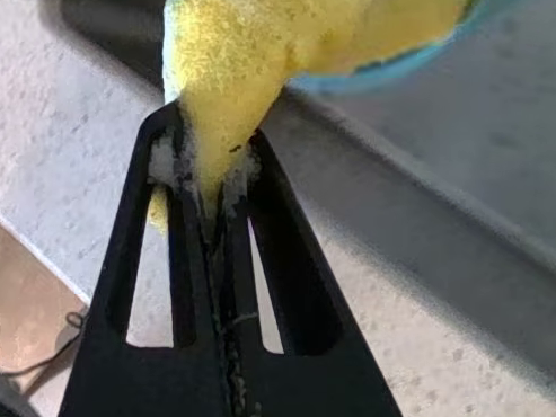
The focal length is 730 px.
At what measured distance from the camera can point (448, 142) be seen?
0.480 metres

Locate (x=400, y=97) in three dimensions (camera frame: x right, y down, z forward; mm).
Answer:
(75, -72, 487)

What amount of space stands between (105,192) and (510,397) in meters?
0.188

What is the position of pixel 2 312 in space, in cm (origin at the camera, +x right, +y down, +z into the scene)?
(-57.3, 21.9, 145.0)

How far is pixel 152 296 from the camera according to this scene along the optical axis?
327mm

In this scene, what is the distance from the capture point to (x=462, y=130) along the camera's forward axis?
1.569 feet

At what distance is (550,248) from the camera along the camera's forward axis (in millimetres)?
465

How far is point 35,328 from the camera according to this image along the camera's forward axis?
1.420 metres

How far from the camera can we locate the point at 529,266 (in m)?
0.468

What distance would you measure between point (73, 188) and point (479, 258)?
0.249m

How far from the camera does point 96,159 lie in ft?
1.119

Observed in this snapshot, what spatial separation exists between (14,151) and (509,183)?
0.294 m

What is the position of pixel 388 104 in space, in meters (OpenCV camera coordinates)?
(0.068, -0.068, 0.489)

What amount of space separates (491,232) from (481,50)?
0.112 meters

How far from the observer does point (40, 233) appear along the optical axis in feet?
1.158

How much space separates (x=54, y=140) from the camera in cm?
34.9
